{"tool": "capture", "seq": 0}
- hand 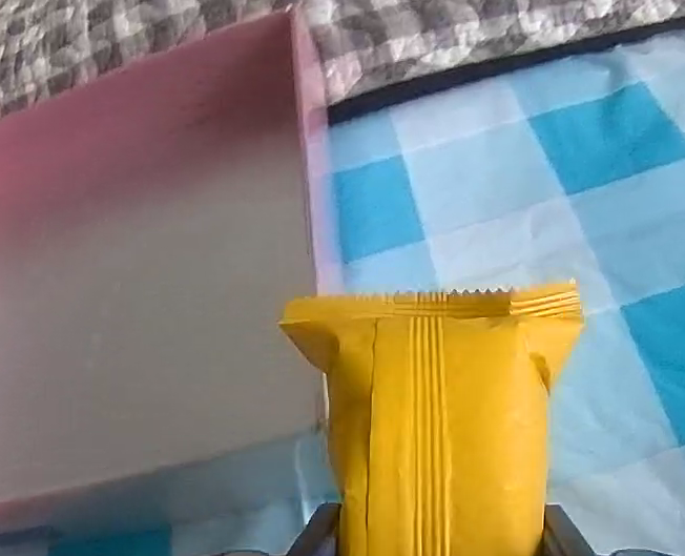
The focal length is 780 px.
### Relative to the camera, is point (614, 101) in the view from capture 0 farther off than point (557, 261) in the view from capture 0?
yes

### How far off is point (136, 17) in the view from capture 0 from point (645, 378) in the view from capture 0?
0.300 m

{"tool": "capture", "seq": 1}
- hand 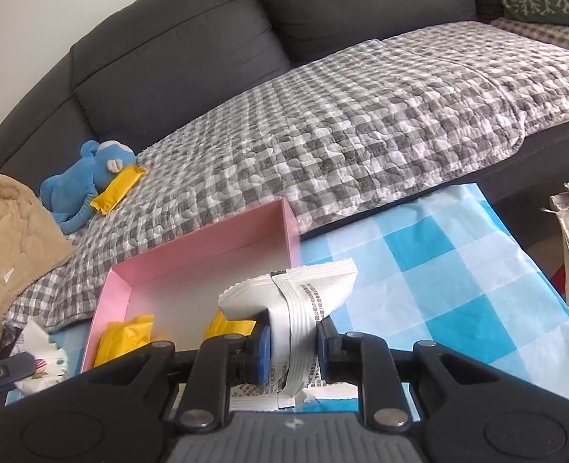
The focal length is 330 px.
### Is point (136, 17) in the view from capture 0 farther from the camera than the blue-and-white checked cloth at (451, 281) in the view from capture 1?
yes

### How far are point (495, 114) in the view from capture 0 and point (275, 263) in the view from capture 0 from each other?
0.120 m

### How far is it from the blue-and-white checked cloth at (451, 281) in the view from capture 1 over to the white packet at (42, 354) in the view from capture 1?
0.337 m

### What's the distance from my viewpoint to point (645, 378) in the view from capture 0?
0.232 m

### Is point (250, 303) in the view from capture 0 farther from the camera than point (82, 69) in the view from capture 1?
no

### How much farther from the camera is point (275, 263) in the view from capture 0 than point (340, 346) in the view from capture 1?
0.203 m

